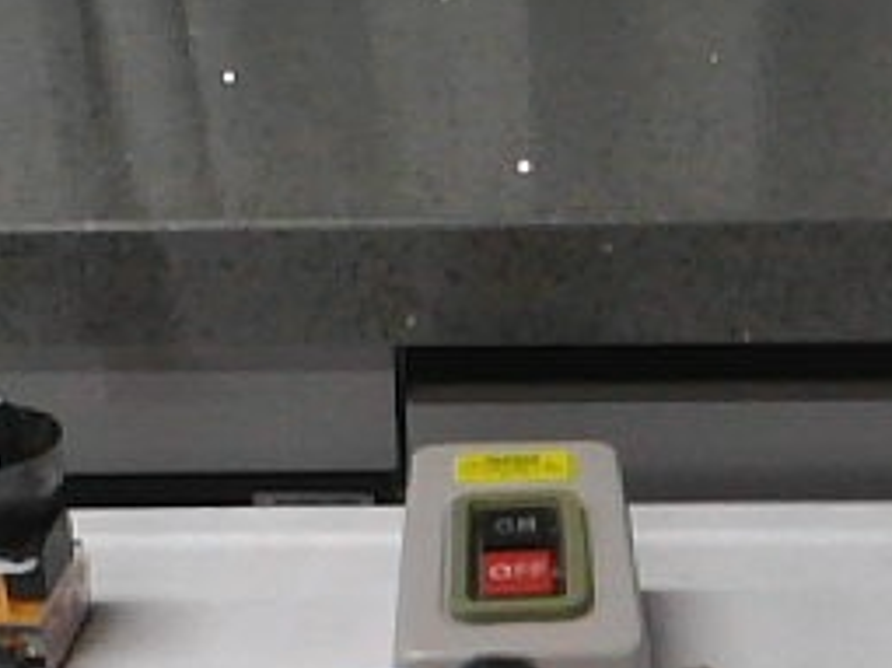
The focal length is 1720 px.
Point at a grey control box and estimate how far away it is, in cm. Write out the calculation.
Position in the image: (519, 564)
Endpoints: (397, 629), (645, 629)
Size in the image = 645 - 397 = 248 px
Real size ~ 5.6 cm
Depth = focal length * real size / size in the image = 1720 * 5.6 / 248 = 38.8 cm
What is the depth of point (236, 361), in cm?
53.0
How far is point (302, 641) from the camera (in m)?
0.471
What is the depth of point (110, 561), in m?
0.515
